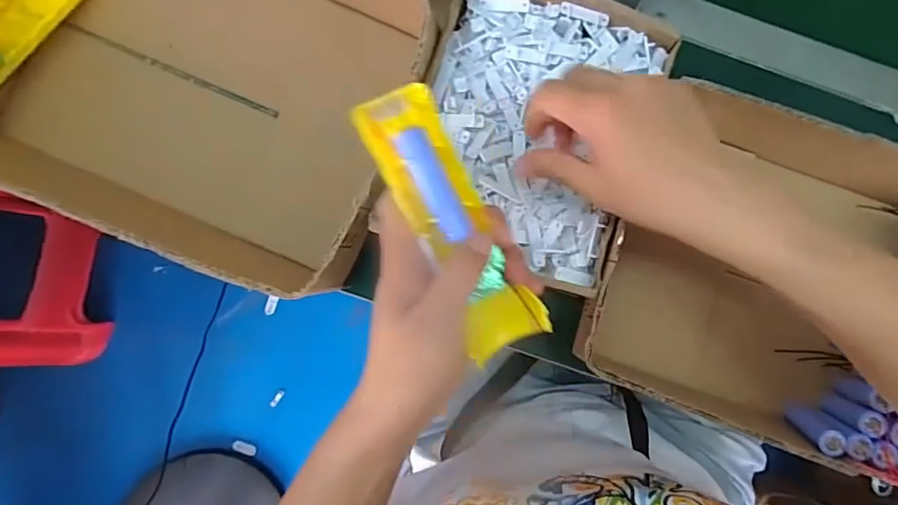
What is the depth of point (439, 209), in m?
0.276
